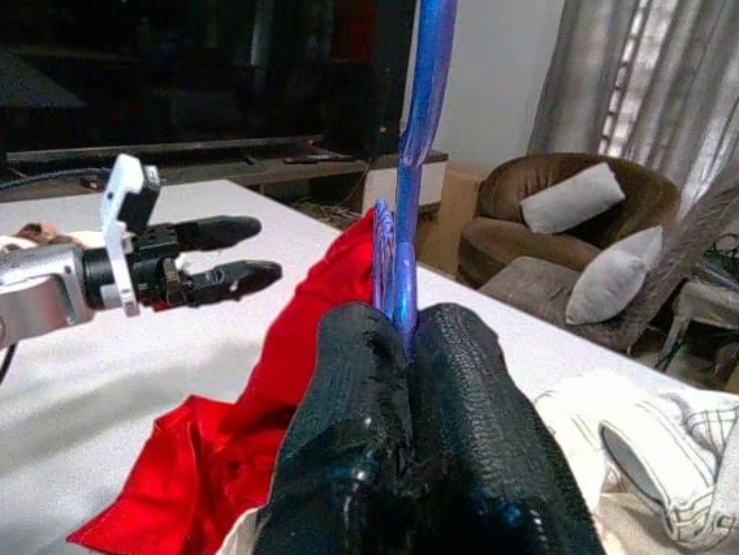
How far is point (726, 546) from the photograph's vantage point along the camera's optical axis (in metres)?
0.331

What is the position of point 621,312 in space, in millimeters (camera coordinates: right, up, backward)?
(632, -87, -1331)

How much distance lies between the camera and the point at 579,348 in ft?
2.448

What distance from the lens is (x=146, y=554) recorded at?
0.362 metres

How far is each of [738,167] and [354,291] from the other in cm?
136.3

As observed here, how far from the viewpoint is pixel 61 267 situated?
1.234 ft

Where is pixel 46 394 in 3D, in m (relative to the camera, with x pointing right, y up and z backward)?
(-0.344, -0.124, -0.548)

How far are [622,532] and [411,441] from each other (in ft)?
1.229

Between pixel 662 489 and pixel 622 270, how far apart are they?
3.486ft

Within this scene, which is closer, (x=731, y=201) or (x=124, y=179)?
(x=124, y=179)

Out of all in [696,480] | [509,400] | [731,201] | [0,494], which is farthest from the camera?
[731,201]

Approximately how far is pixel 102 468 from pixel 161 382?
0.131 metres

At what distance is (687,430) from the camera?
36.5cm

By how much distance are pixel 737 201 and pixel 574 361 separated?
29.72 inches

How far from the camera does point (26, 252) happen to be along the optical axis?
1.252 ft

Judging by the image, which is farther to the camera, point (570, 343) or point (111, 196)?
point (570, 343)

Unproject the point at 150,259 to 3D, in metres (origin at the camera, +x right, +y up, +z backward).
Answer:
(-0.175, 0.014, -0.411)

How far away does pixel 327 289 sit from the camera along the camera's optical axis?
325 millimetres

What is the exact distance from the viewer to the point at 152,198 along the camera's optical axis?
0.408 meters

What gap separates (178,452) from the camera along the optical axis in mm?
410

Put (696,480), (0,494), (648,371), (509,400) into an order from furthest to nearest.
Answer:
1. (648,371)
2. (0,494)
3. (696,480)
4. (509,400)

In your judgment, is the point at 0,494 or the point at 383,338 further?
the point at 0,494

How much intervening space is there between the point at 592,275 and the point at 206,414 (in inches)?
46.69
